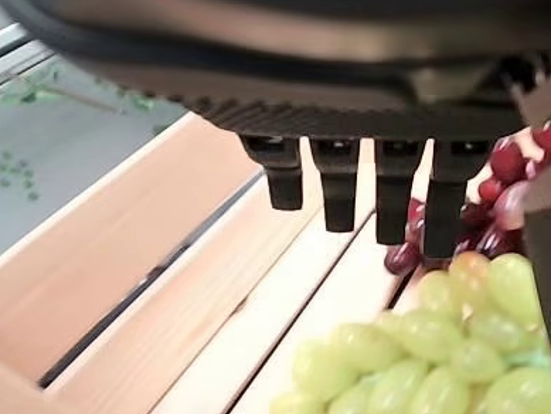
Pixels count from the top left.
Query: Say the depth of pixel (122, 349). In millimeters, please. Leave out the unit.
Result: 231
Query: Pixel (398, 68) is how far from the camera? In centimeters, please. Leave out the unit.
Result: 6
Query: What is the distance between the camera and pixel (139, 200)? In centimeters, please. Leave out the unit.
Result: 26
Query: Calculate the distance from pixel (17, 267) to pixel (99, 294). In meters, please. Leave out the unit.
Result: 0.04
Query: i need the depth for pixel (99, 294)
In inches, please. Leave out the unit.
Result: 9
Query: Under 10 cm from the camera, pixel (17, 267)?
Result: nope
